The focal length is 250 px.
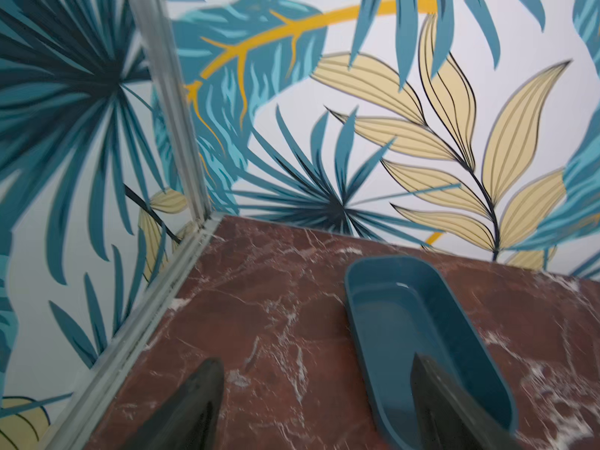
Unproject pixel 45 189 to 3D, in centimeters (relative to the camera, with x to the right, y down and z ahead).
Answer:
(-27.3, -3.6, 29.0)

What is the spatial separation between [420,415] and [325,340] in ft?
1.03

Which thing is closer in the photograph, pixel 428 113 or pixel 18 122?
pixel 18 122

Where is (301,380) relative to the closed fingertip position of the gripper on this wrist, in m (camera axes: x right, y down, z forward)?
(-0.003, 0.147, 0.247)

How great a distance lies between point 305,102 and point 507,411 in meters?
0.47

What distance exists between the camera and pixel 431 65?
35.3cm

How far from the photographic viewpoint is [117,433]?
0.983ft

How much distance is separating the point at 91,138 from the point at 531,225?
743 millimetres

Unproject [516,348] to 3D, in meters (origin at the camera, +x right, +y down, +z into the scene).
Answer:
(0.351, 0.186, 0.383)

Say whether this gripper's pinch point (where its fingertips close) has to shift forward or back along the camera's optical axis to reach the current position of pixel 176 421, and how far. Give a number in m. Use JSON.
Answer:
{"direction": "back", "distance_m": 0.028}

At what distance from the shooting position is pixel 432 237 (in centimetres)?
53.3

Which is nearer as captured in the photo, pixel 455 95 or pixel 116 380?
pixel 116 380

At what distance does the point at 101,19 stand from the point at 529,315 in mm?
764

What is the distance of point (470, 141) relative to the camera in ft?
1.32

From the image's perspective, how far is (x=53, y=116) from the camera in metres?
0.29

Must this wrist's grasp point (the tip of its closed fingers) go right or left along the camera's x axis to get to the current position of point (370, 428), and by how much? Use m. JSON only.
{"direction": "right", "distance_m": 0.082}

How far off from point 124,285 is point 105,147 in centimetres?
20.5

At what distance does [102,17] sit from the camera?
32.0cm

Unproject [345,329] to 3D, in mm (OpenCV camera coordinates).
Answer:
(73, 154, 394)

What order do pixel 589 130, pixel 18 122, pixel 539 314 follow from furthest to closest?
pixel 539 314
pixel 589 130
pixel 18 122

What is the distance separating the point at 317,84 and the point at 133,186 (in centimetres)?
32.5

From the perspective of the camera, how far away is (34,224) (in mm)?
286

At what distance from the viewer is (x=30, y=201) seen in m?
0.28

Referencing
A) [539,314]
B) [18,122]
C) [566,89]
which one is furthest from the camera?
[539,314]

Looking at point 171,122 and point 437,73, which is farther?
point 171,122

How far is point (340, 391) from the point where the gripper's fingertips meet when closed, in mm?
291

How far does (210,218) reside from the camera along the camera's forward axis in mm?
590
